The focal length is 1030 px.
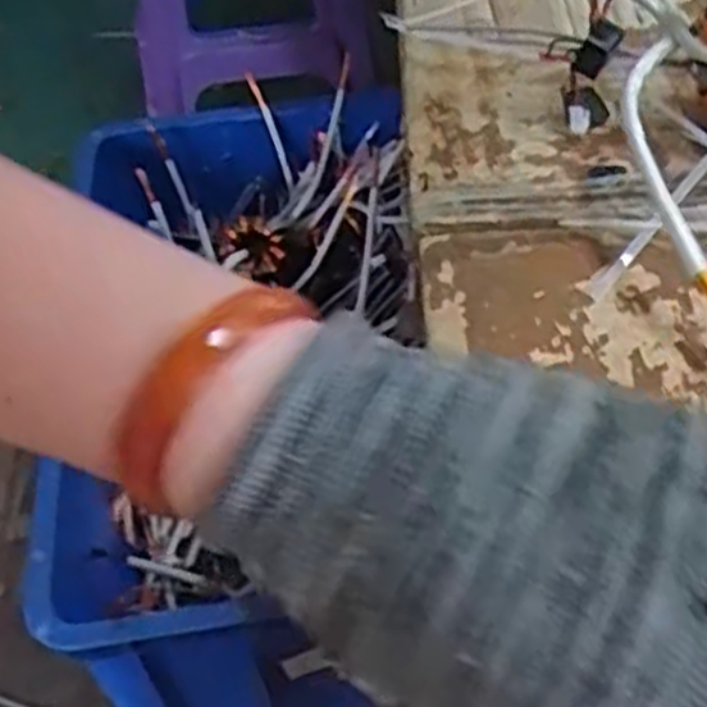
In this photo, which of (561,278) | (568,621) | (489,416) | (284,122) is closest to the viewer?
(568,621)

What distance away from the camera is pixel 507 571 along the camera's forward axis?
0.670 feet

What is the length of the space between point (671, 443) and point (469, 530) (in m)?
0.046

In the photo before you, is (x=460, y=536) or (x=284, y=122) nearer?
(x=460, y=536)

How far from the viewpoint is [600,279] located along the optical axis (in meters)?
0.461

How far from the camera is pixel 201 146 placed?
1177 millimetres

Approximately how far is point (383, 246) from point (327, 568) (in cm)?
88.4

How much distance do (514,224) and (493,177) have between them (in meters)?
0.036

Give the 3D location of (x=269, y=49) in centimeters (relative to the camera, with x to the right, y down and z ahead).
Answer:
(-13.7, -49.6, 165.1)

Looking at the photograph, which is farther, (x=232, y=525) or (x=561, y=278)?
(x=561, y=278)

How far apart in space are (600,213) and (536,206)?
0.031 m

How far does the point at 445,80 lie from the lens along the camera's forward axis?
554mm

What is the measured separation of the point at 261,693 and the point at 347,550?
67.9 cm

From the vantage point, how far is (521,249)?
47.6 centimetres

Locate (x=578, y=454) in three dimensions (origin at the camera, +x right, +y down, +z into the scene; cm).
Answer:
(4.7, 2.1, 21.2)

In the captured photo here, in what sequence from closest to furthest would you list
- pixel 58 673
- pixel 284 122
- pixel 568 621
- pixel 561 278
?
pixel 568 621, pixel 561 278, pixel 58 673, pixel 284 122

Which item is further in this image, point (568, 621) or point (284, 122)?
point (284, 122)

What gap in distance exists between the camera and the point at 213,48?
62.19 inches

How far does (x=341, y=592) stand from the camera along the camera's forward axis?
22.3 centimetres

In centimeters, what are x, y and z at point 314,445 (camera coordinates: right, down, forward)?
(-0.8, 2.0, 22.5)

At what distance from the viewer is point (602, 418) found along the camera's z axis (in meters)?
0.218

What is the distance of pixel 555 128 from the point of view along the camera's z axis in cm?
53.1
